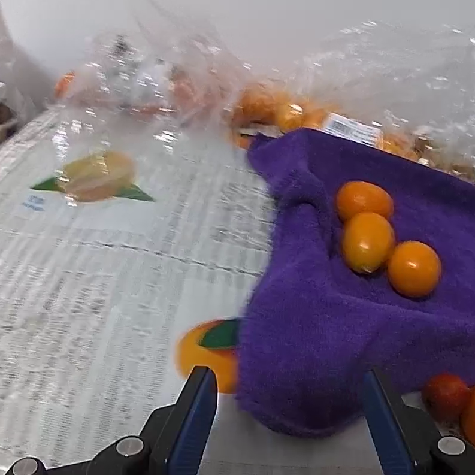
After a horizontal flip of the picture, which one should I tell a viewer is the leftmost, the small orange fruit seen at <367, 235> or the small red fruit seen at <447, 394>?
the small red fruit
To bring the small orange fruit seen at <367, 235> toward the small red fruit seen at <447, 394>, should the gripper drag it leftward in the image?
no
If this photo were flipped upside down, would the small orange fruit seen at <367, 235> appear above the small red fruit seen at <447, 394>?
no
